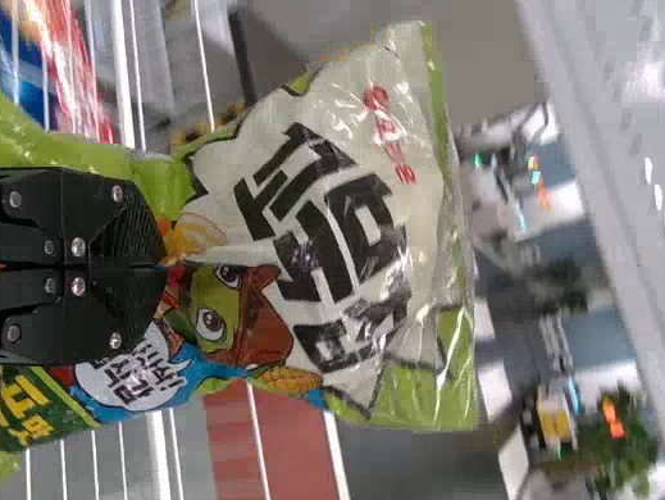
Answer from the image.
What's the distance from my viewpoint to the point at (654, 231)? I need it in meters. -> 0.253
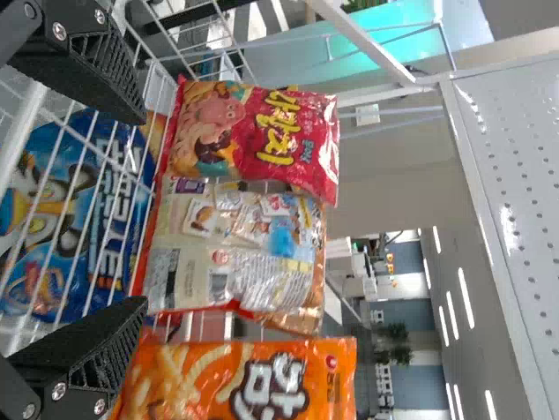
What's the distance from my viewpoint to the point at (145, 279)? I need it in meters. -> 0.336
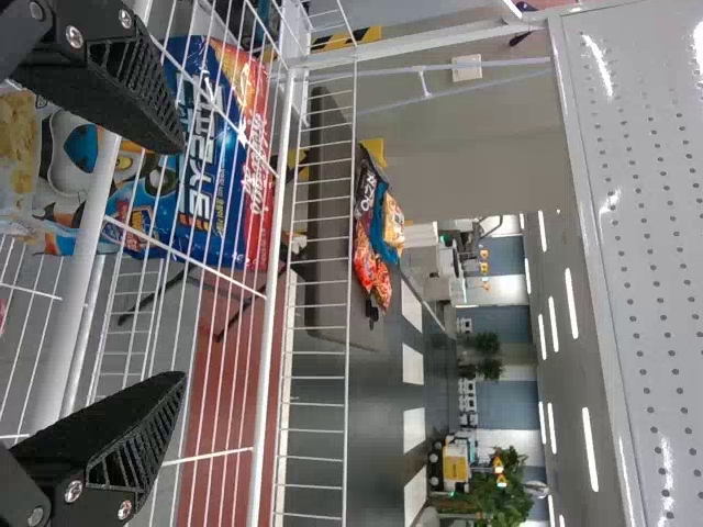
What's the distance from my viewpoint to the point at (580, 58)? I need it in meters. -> 0.490
